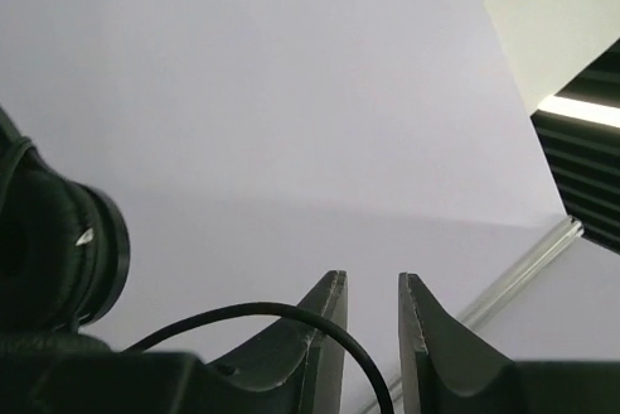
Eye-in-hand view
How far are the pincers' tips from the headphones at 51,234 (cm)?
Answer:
13.2 cm
